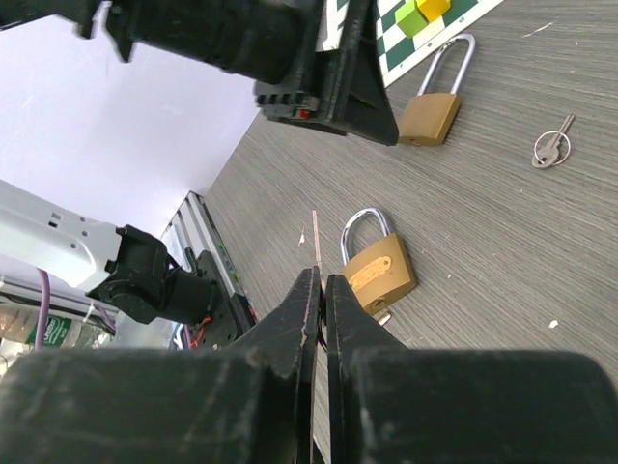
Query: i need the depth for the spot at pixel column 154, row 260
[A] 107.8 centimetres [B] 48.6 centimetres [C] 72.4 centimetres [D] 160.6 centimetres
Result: B
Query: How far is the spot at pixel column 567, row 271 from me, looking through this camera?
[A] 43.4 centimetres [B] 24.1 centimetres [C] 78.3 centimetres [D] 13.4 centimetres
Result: B
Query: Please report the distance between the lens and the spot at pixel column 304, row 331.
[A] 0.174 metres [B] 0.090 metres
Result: B
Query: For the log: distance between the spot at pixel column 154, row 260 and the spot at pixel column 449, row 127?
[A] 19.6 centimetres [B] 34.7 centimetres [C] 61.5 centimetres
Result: B
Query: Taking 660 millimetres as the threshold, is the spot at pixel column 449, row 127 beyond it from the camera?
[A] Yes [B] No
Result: B
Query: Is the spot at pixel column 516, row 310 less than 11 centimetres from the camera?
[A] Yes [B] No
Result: B
